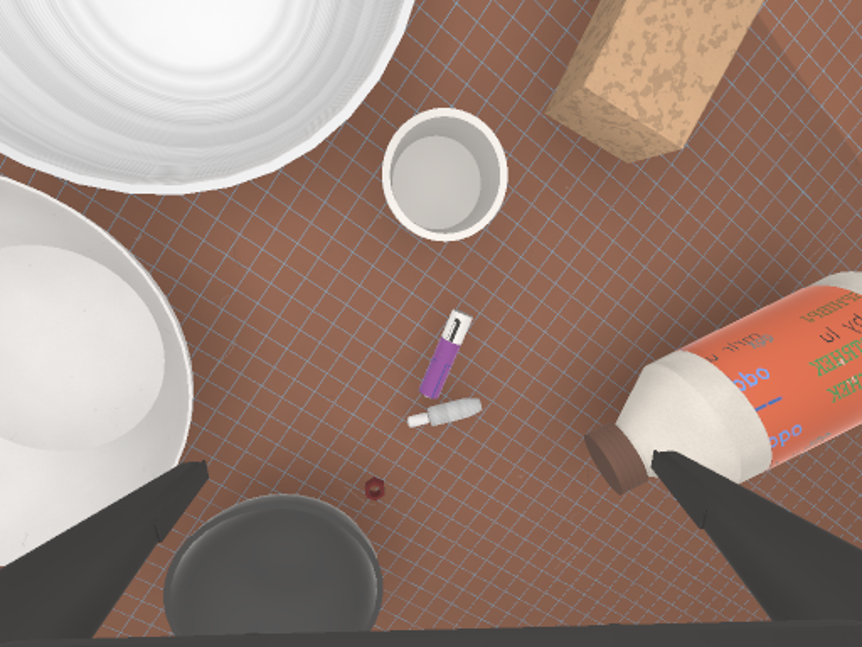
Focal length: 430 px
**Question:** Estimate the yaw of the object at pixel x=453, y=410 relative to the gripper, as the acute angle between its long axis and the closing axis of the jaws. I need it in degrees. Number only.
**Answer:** 11

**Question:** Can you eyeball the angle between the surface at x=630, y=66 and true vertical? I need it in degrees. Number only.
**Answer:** 90

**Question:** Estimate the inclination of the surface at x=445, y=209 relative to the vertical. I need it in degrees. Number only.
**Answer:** 90

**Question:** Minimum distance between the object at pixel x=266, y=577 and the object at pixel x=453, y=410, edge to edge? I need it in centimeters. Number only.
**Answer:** 5.0

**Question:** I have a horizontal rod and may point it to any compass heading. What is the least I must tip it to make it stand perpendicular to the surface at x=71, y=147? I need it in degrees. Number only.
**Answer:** 31

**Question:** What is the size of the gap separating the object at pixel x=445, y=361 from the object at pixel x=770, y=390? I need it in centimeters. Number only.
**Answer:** 7.2

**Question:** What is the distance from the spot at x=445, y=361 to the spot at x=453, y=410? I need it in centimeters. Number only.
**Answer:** 2.6

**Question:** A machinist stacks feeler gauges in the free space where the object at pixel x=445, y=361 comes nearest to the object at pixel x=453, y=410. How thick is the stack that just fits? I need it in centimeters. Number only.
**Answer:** 0.5

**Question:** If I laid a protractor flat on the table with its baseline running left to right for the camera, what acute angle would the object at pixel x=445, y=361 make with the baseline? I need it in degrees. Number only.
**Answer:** 67

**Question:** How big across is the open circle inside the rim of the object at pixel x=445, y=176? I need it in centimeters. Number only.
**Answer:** 4.4

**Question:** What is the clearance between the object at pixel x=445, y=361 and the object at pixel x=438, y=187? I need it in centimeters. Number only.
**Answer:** 3.4

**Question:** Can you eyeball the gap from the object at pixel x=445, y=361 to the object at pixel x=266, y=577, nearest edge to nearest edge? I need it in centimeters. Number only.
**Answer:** 6.6

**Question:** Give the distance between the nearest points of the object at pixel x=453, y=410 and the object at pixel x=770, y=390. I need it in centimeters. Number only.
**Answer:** 5.1

